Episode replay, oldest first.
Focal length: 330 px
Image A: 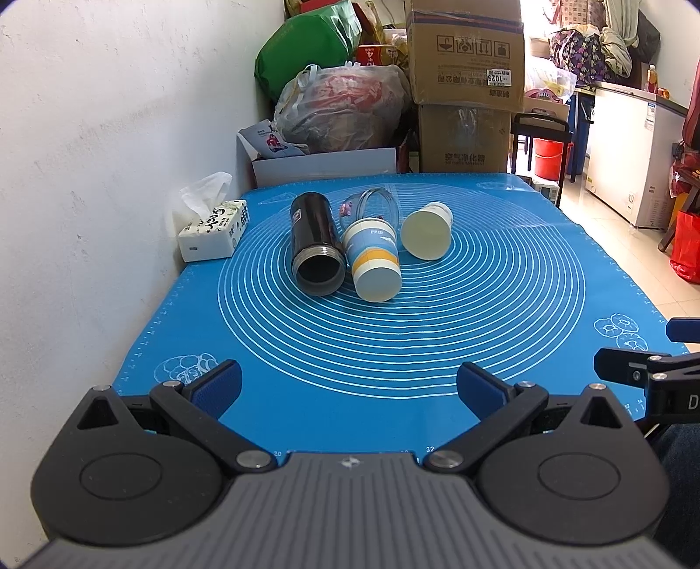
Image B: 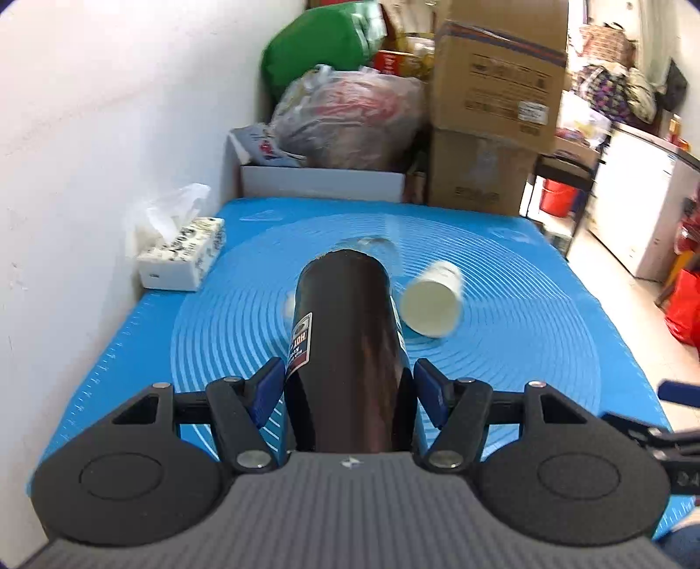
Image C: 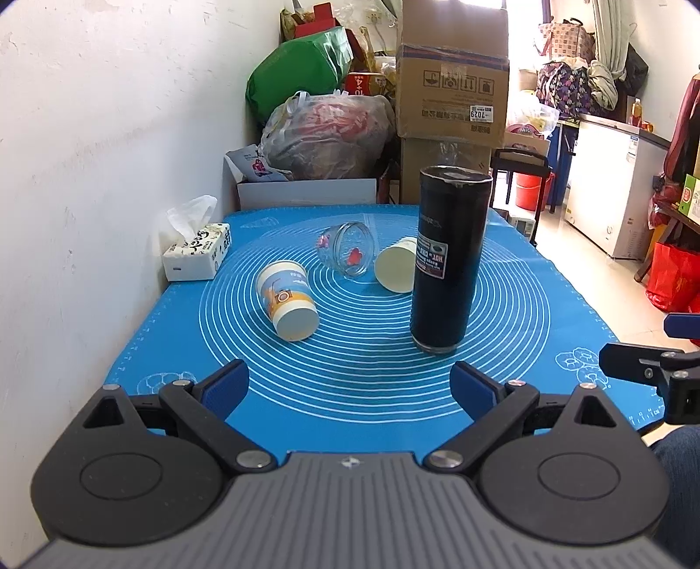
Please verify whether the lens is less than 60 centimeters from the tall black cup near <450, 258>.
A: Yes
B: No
A
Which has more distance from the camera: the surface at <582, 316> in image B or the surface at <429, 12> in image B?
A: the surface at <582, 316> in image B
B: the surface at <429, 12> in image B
B
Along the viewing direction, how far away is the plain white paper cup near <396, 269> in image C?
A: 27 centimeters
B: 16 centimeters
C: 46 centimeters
C
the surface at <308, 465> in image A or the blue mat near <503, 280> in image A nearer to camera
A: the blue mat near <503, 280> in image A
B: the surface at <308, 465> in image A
B
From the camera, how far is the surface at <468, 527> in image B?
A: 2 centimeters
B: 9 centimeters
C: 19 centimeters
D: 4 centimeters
D
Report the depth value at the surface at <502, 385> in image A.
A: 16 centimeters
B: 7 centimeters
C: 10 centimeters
C
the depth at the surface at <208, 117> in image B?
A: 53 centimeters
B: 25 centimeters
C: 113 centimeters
A
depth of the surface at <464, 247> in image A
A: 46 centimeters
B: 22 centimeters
A
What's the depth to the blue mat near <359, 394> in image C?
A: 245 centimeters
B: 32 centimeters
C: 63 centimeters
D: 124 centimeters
B
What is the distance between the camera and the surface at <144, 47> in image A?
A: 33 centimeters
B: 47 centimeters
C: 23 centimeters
A
